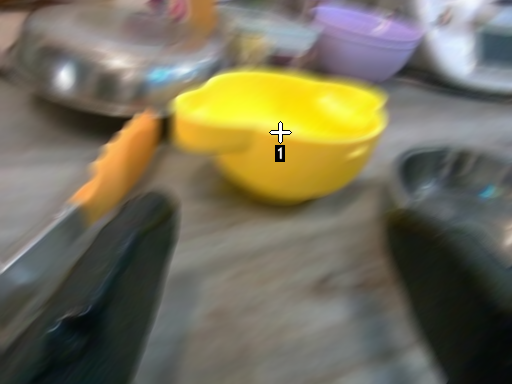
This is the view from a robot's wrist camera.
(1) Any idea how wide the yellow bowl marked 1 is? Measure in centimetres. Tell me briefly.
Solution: I'd estimate 10.4 centimetres.
